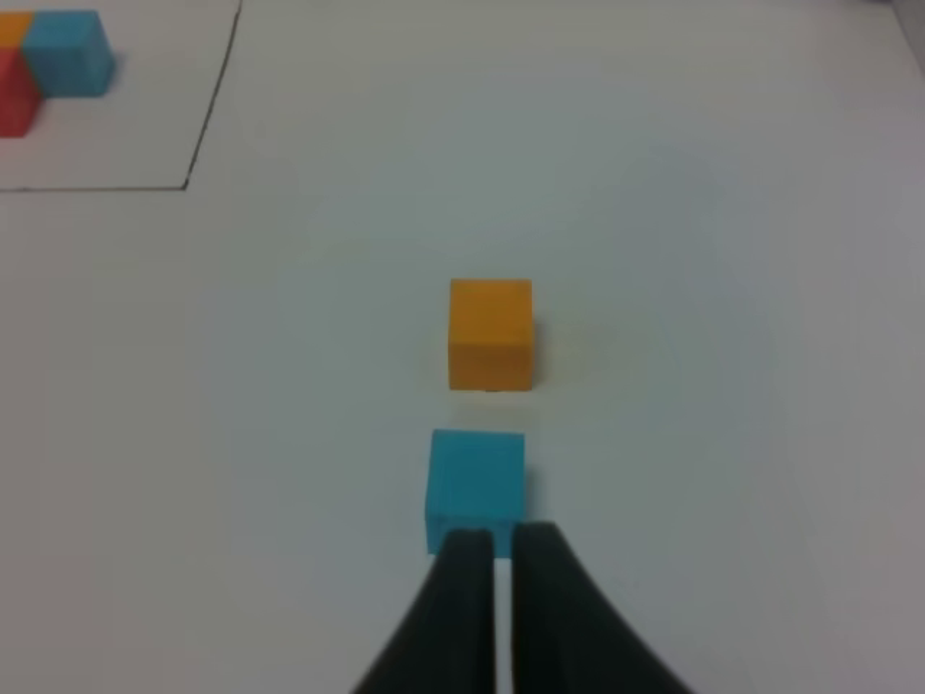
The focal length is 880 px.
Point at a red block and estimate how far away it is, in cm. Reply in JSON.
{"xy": [20, 97], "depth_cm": 55.6}
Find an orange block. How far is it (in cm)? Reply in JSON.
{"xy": [489, 310], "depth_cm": 42.6}
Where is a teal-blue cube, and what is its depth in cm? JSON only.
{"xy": [477, 483], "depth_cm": 37.0}
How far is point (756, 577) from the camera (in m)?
0.38
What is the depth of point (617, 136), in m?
0.56
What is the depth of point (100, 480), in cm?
41.0
